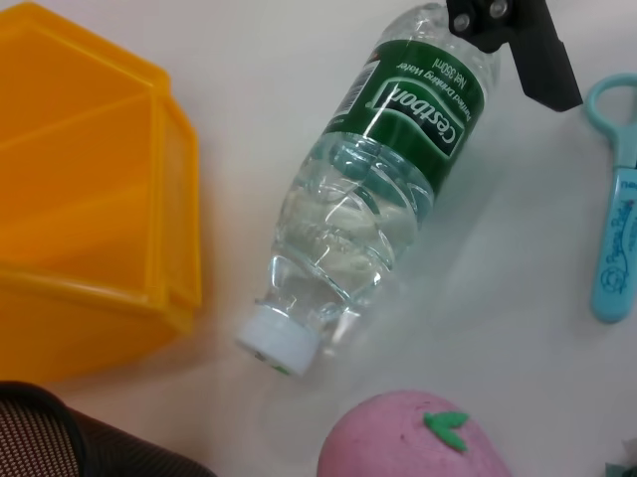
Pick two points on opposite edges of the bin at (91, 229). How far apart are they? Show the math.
Actual span ≈ 15.9 cm
Opposite edges: (101, 38), (101, 370)
Apparent span = 370 - 38 = 332 px
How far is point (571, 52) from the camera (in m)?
0.315
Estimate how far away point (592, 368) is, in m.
0.237
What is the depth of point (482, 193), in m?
0.291
